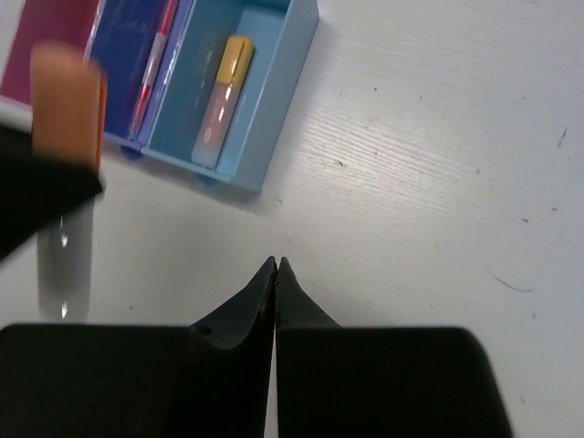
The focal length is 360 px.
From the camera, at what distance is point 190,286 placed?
332 mm

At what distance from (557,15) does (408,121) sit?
0.13m

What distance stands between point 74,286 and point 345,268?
204 mm

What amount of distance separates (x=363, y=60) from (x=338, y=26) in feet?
0.13

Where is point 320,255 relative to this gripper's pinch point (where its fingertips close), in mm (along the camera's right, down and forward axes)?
(31, 10, 159)

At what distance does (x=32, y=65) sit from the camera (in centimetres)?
11.9

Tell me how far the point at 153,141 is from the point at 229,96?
0.08 meters

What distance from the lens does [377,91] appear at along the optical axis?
30.0 centimetres

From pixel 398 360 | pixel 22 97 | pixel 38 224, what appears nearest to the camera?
pixel 398 360

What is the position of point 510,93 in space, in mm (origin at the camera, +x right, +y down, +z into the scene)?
(172, -103, 279)

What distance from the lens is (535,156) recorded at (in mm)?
275

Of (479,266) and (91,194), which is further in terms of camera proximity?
(479,266)

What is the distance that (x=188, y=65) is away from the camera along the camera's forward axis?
0.901ft

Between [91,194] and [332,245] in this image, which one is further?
[332,245]

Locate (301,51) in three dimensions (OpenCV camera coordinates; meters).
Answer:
(0.008, -0.143, 0.295)

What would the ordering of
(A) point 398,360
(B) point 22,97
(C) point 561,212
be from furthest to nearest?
(B) point 22,97
(C) point 561,212
(A) point 398,360

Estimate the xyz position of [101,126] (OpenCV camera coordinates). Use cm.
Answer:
(-7.1, -3.6, 13.1)

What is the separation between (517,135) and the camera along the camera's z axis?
0.28 meters

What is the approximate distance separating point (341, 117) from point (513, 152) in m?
0.14

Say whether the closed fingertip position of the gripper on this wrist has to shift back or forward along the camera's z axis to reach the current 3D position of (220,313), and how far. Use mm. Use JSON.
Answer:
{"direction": "back", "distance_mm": 62}

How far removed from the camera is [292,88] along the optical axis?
0.31 metres

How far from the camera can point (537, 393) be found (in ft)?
0.89

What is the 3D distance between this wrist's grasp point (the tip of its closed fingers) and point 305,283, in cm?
16.5

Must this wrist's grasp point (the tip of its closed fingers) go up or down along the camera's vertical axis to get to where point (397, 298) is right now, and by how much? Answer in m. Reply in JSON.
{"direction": "down", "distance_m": 0.045}

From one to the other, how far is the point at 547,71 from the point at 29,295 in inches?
20.44

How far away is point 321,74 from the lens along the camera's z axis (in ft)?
1.02

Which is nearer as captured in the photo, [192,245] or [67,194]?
[67,194]
